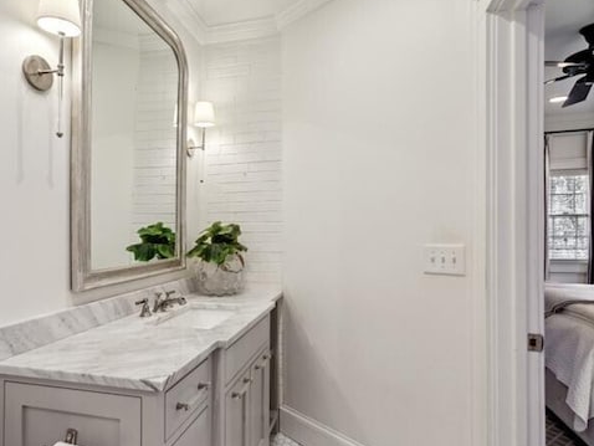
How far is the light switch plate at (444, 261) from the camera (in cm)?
163.7
